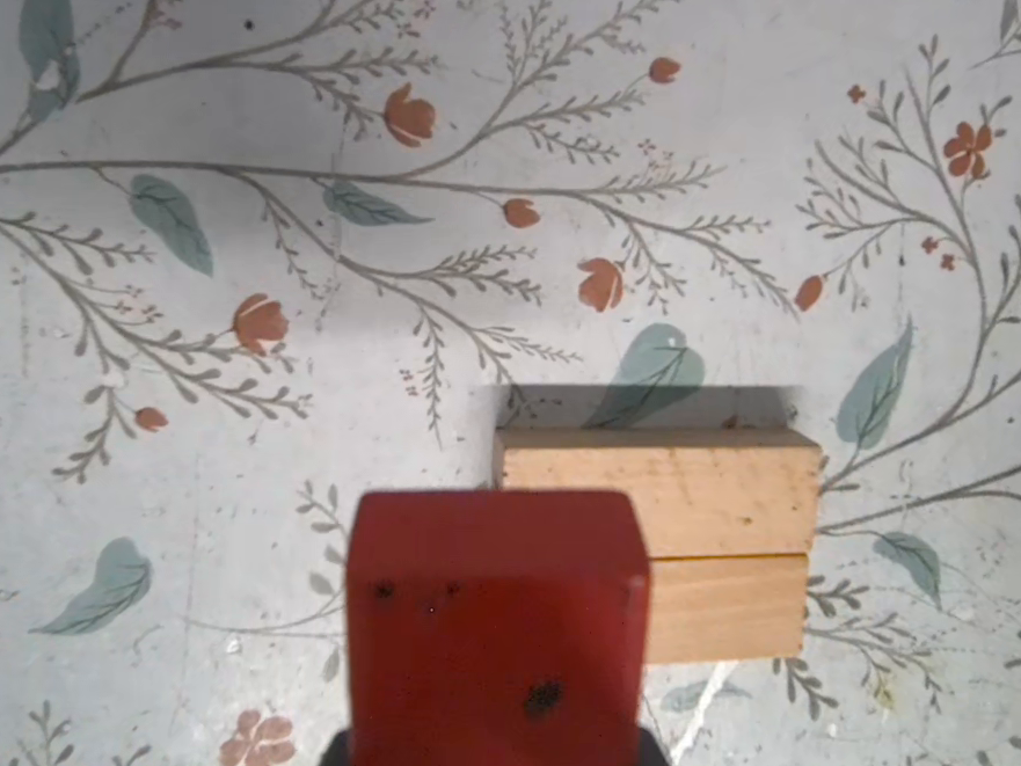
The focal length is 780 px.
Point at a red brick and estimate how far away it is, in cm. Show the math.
Position in the image: (495, 691)
Edges: (349, 757), (635, 757)
Apparent size = 635 - 349 = 286 px
Real size ≈ 2.9 cm
Distance from the camera = focal length · real size / apparent size = 780 · 2.9 / 286 = 7.9 cm
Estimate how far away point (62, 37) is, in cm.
15.8
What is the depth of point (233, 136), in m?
0.165
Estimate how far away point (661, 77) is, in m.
0.177
